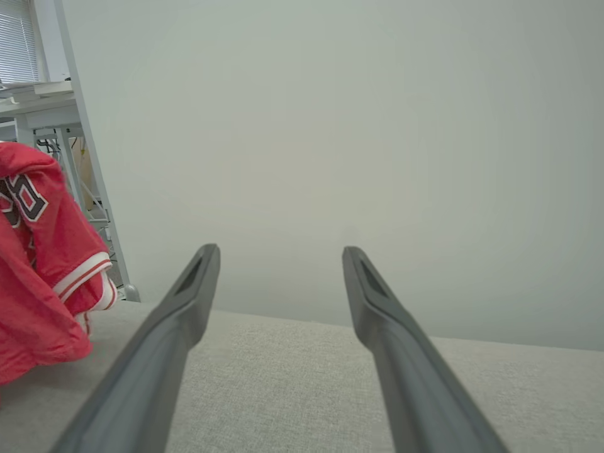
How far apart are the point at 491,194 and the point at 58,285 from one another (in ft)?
1.89

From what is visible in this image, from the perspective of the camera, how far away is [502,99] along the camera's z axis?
0.45 meters

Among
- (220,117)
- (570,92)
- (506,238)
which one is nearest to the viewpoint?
(570,92)

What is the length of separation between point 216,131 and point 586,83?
559 millimetres

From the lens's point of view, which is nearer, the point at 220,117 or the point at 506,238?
the point at 506,238

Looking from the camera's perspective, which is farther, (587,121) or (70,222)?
(587,121)

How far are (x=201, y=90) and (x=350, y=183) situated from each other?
326 millimetres

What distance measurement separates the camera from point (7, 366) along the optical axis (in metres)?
0.25

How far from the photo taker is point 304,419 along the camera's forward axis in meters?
0.26

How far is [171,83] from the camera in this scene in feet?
1.87

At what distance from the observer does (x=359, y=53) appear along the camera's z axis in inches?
18.70

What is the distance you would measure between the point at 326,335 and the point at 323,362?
2.64 inches

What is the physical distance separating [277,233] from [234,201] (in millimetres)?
108

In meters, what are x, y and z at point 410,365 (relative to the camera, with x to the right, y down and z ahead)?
(0.023, 0.030, 0.069)

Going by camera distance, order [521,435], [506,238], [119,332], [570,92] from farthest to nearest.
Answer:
[506,238], [570,92], [119,332], [521,435]

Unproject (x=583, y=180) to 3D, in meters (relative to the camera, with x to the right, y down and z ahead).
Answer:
(0.393, -0.064, 0.457)

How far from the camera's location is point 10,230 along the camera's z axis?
9.46 inches

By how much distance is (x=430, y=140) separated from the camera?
491 mm

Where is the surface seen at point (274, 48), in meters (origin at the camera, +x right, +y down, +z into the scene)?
(-0.047, -0.295, 0.502)

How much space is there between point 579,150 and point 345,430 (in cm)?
47.8

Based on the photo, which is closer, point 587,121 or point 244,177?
point 587,121

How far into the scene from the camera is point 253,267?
25.89 inches

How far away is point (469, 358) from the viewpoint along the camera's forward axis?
1.142 feet
